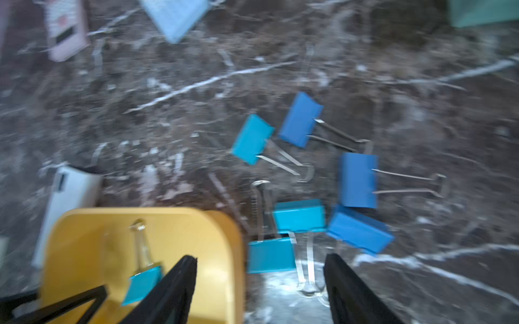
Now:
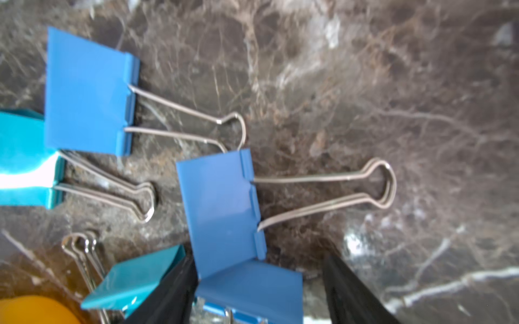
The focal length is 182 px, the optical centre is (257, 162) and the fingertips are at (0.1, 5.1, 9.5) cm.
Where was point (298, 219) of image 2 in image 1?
[392, 194]
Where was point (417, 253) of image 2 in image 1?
[456, 227]
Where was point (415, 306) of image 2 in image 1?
[454, 258]
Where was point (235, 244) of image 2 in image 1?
[362, 197]
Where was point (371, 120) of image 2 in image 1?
[436, 155]
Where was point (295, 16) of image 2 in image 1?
[401, 105]
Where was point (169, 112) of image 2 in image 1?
[330, 132]
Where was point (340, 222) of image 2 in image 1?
[413, 203]
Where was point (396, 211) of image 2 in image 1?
[446, 202]
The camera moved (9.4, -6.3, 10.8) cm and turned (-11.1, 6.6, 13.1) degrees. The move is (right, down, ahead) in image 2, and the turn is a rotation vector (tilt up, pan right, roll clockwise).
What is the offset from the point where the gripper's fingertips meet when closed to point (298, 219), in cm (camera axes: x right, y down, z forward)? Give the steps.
Match in image 1: (392, 194)
Lens distortion: small
With the camera's turn undone = (392, 194) rotated by (11.1, -6.6, -13.1) degrees = (362, 131)
Parallax in y = 131 - 219 = -88 px
Pixels from centre = 131 - 162 = -31 px
Depth = (focal length * move down - pixels from centre * move ahead) / parallax = (182 * (-6.3) - (-31) * 10.8) / (-88) = (-1146.6 - (-334.8)) / (-88) = -811.8 / (-88) = 9.2 cm
Right of the camera ~ 2.1 cm
Down from the camera ~ 2.7 cm
Offset = (right, down, depth) - fingertips = (2.1, 2.7, 9.2) - (0.1, 5.1, 9.5) = (2.0, -2.4, -0.3) cm
Between the fingers? no
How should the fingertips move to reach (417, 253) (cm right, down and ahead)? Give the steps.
Match in image 1: (456, 227)
Lens distortion: small
With the camera's turn undone = (456, 227) rotated by (11.1, -6.6, -13.1) degrees = (415, 147)
Parallax in y = 147 - 253 = -106 px
Pixels from centre = 147 - 162 = -15 px
Depth = (focal length * move down - pixels from centre * move ahead) / parallax = (182 * (-6.3) - (-15) * 10.8) / (-106) = (-1146.6 - (-162)) / (-106) = -984.6 / (-106) = 9.3 cm
Right of the camera ~ 8.2 cm
Down from the camera ~ 4.4 cm
Offset = (right, down, depth) - fingertips = (8.2, 4.4, 9.3) - (0.1, 5.1, 9.5) = (8.1, -0.7, -0.2) cm
Between the fingers? no
